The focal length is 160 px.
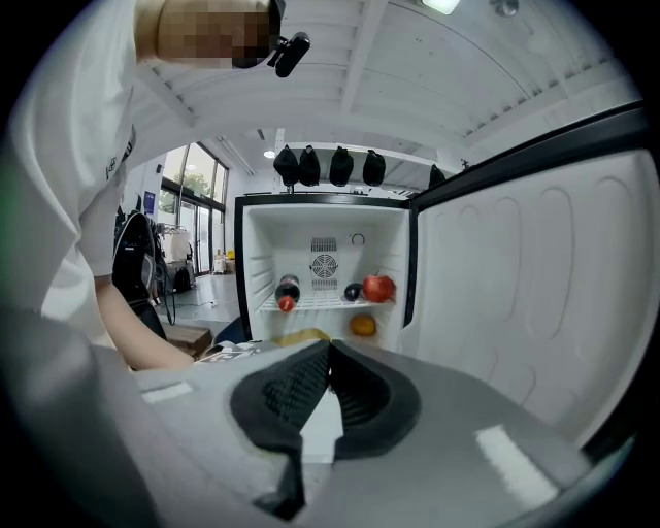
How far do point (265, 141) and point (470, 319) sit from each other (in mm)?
5953

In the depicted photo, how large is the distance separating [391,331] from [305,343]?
0.395 metres

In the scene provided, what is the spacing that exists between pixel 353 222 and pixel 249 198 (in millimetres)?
305

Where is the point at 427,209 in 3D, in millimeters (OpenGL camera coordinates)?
(191, 105, -269)

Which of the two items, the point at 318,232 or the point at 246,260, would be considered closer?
the point at 246,260

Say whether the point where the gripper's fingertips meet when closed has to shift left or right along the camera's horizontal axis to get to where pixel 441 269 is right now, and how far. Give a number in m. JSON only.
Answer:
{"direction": "right", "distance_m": 0.201}

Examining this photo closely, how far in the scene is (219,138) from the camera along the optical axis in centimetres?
326.2

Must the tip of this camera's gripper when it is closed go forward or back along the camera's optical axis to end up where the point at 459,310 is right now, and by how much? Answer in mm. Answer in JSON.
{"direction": "forward", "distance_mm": 88}

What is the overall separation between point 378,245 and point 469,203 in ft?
1.064

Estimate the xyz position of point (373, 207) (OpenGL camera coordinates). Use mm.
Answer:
(98, 125, -334)

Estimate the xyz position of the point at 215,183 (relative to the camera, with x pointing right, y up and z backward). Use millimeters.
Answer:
(-4067, 2820, -4366)

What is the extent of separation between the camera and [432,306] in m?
0.258

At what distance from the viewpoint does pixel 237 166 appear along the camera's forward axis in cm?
498.8

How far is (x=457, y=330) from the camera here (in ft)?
0.633

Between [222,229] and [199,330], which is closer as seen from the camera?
[199,330]

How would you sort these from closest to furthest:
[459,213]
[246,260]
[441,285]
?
[459,213] < [441,285] < [246,260]

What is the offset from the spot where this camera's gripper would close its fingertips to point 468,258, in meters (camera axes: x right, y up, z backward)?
(0.206, 0.060, -0.074)

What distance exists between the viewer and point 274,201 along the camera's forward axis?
307mm

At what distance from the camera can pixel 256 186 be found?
17.830 ft

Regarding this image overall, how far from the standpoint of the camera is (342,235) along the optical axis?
1.775ft

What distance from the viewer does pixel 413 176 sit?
1322 mm

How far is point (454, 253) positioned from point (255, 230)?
1.331 feet

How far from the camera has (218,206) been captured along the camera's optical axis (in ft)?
15.058

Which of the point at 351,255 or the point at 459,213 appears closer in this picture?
the point at 459,213

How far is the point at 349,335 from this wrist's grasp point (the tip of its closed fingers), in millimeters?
508

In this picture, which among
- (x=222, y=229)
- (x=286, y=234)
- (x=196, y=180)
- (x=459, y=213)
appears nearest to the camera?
(x=459, y=213)

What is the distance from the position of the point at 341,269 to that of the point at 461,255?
391 millimetres
